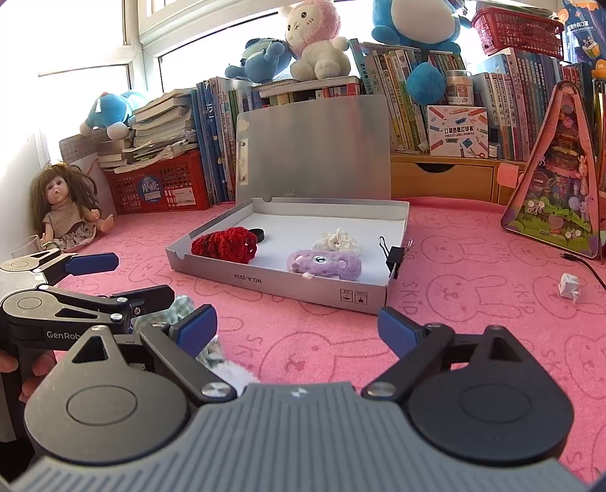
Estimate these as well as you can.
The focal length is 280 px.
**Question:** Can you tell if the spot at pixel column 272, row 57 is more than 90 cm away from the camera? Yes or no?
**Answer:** no

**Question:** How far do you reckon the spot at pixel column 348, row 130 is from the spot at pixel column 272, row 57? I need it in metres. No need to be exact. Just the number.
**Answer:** 0.24

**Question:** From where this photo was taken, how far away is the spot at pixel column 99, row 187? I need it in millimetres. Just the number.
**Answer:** 690

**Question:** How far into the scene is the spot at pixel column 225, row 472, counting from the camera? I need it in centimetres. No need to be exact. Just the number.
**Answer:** 3

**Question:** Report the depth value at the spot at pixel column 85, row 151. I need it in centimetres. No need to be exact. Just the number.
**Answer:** 64

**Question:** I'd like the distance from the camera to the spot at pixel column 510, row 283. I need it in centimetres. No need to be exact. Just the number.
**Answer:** 25

